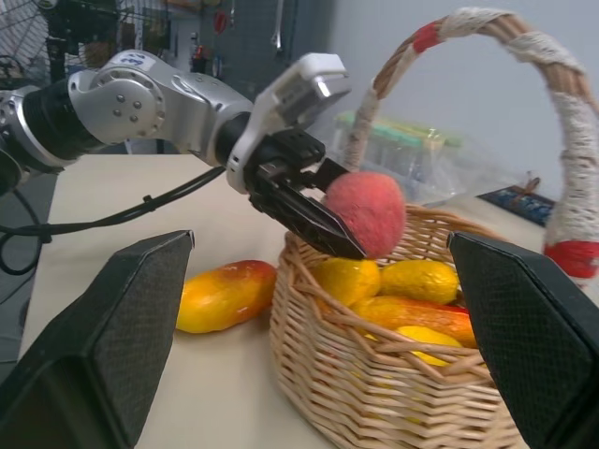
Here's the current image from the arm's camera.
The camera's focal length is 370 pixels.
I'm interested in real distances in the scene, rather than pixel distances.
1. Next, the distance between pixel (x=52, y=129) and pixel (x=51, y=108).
0.6 inches.
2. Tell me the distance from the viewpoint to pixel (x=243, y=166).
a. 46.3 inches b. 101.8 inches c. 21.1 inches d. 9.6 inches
d
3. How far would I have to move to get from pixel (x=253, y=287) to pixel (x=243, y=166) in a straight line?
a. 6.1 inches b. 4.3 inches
b
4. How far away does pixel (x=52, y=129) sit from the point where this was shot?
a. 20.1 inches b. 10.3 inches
b
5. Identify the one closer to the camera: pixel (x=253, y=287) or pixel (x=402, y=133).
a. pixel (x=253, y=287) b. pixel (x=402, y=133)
a
